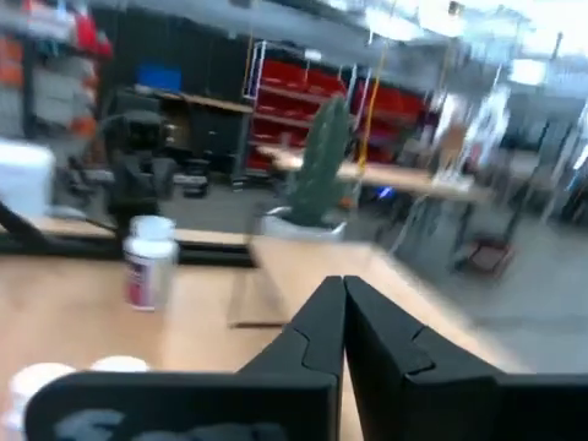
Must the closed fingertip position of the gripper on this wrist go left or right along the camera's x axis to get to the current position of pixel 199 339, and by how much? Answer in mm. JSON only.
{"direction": "left", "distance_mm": 139}

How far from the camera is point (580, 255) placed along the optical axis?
4.549 m

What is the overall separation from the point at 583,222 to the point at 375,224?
2.341 m

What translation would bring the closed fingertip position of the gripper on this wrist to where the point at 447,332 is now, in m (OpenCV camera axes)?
(0.139, 0.091, 0.277)

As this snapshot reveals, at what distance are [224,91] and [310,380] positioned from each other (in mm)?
4219

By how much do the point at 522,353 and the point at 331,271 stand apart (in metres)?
2.489

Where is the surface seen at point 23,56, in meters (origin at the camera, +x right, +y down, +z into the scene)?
(-1.527, -0.924, 2.262)

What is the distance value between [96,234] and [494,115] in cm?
380.5

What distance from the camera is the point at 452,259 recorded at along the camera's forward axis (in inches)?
145.43

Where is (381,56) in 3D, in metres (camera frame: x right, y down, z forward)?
(0.938, -1.749, 4.226)

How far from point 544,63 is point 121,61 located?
4.156m

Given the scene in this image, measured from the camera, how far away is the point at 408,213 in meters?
4.019

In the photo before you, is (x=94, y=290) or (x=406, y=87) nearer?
(x=94, y=290)

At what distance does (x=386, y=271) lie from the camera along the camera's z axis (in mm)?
505

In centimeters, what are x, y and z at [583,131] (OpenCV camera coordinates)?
(307.9, -94.4, 411.8)

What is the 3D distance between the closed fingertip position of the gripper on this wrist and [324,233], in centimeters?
52.3

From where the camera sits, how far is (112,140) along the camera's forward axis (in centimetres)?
52.7

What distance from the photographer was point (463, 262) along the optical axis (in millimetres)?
3680

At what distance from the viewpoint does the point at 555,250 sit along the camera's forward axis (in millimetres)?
4572

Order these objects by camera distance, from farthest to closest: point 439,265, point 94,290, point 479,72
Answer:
1. point 479,72
2. point 439,265
3. point 94,290

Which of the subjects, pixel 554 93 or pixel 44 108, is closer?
pixel 44 108

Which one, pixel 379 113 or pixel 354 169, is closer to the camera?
pixel 354 169

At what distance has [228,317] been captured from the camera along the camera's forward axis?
0.590 metres

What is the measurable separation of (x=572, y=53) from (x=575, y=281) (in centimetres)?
229.2

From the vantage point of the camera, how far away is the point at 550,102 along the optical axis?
4.079 meters

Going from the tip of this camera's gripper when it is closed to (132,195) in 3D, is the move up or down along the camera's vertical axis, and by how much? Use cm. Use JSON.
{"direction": "up", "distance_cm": 5.3}

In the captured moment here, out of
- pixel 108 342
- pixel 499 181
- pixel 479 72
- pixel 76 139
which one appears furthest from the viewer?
pixel 479 72
